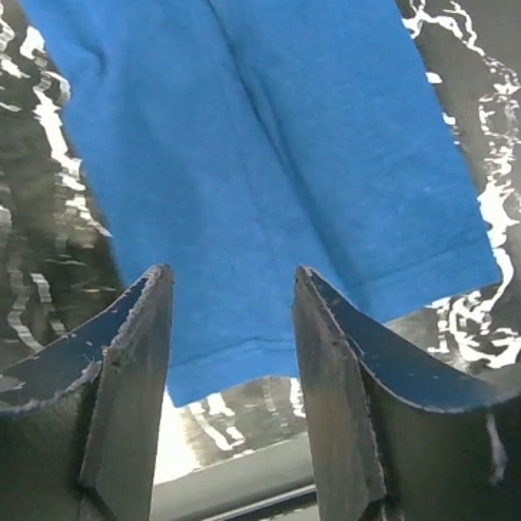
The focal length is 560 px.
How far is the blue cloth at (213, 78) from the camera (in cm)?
32.3
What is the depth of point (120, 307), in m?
0.114
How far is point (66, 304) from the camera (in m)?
0.351
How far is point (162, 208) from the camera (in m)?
0.333
